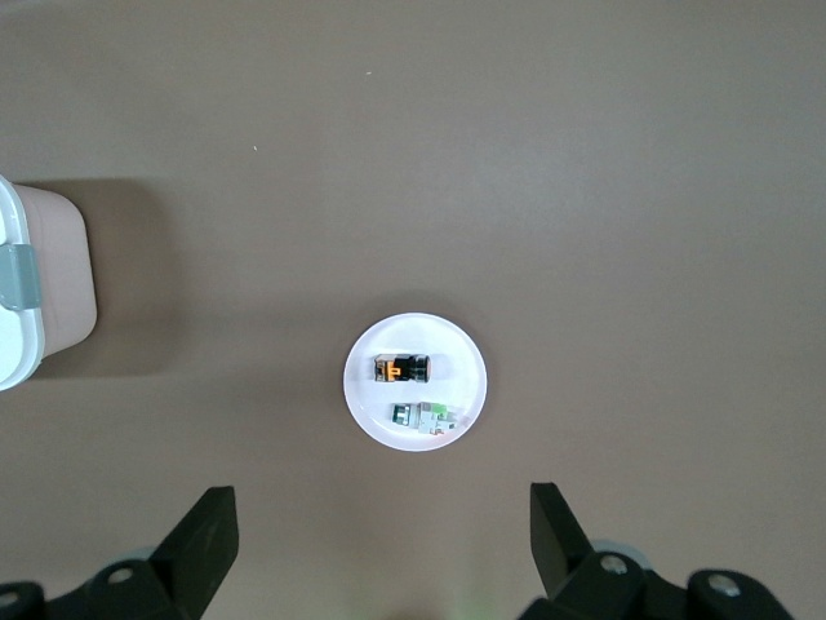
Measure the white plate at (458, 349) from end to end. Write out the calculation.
True span ≈ 18.5 cm
Edge pixels: (343, 382), (487, 382)
Span in pixels = 487 - 343 = 144 px
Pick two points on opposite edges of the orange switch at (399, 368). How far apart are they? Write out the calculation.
True span ≈ 6.8 cm
Edge pixels: (374, 368), (429, 368)
Span in pixels = 429 - 374 = 55 px
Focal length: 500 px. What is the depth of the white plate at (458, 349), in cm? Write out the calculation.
Depth = focal length × true span / span in pixels = 500 × 18.5 / 144 = 64.2 cm
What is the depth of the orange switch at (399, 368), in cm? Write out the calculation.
Depth = focal length × true span / span in pixels = 500 × 6.8 / 55 = 61.8 cm
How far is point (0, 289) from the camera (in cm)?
49.1
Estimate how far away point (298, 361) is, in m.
0.659
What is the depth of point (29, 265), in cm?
49.6
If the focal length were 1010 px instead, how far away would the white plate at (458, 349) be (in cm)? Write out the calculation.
Depth = focal length × true span / span in pixels = 1010 × 18.5 / 144 = 129.8 cm
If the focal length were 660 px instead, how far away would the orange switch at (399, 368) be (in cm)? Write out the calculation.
Depth = focal length × true span / span in pixels = 660 × 6.8 / 55 = 81.6 cm
